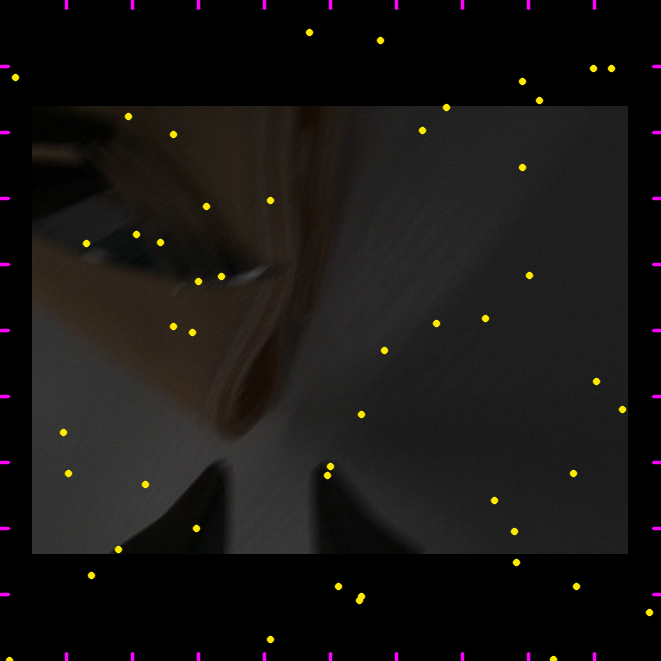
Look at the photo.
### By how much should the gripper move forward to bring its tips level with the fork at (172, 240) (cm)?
approximately 3.0 cm

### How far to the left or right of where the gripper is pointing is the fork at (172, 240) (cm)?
left: 1.9 cm

